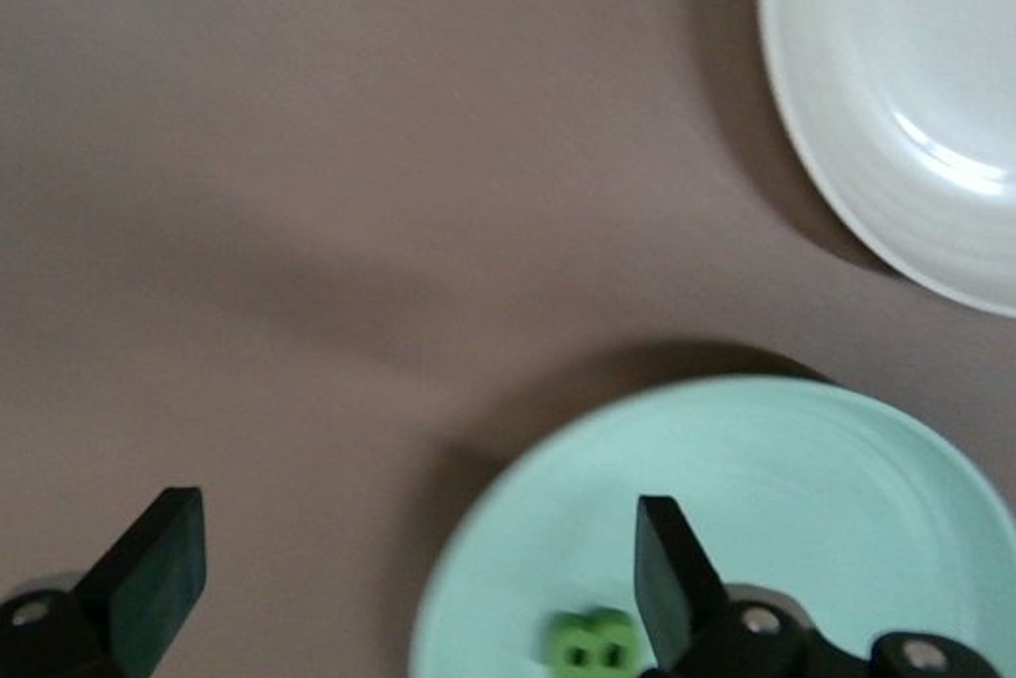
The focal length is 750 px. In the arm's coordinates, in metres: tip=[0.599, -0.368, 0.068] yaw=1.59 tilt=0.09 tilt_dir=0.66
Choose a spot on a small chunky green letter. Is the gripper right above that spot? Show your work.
Small chunky green letter: at (591, 650)
Going straight down, the gripper lands at: (423, 408)
Error right in the image ≈ 0.052 m
Error up in the image ≈ -0.082 m
Image right, in the arm's axes = (cos(yaw), sin(yaw)) = (cos(1.59), sin(1.59)) = (-0.019, 1.000)
Image up, in the arm's axes = (-sin(yaw), cos(yaw)) = (-1.000, -0.019)
Move = error right × image right + error up × image up = 0.052 × (-0.019, 1.000) + (-0.082) × (-1.000, -0.019) = (0.081, 0.054) m
Target = tip + move = (0.599, -0.368) + (0.081, 0.054) = (0.680, -0.314) m
Length of the move = √(0.081² + 0.054²) = 0.097 m
Lined up (within 0.02 m)? 0.097 ≥ 0.02, so no
